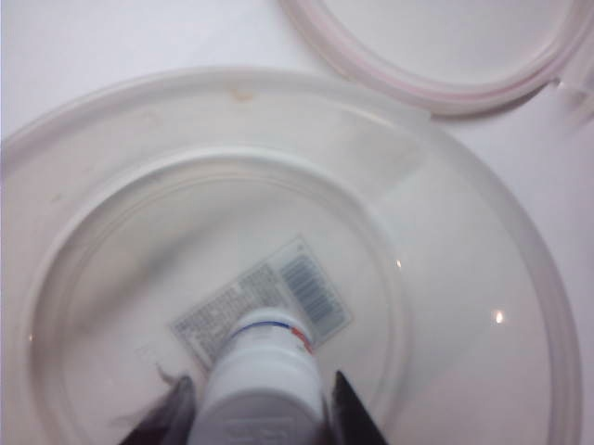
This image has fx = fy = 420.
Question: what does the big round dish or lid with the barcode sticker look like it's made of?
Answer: it looks like it's made of translucent plastic.

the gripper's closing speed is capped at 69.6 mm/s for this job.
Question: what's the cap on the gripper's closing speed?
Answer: the closing speed is capped at 69.6 mm/s.

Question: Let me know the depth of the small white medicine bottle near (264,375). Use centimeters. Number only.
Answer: 9.5

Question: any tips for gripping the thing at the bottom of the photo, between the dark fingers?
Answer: grip gently around its sides

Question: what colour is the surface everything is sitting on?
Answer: the surface is white.

